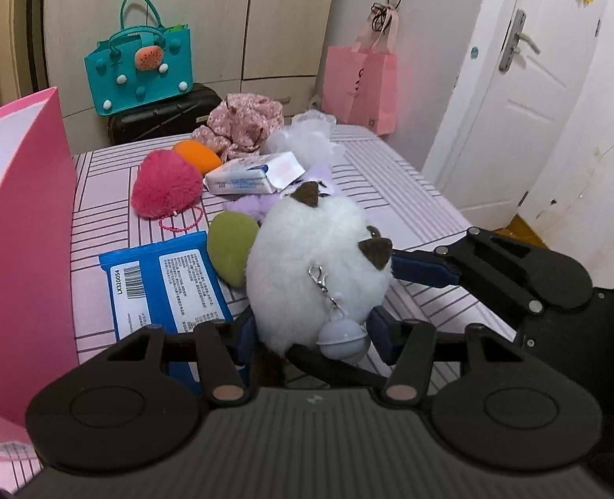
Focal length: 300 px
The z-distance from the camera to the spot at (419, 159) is 78.6 cm.
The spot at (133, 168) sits 26.8 cm from the camera.
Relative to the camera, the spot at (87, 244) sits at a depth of 19.4 cm.
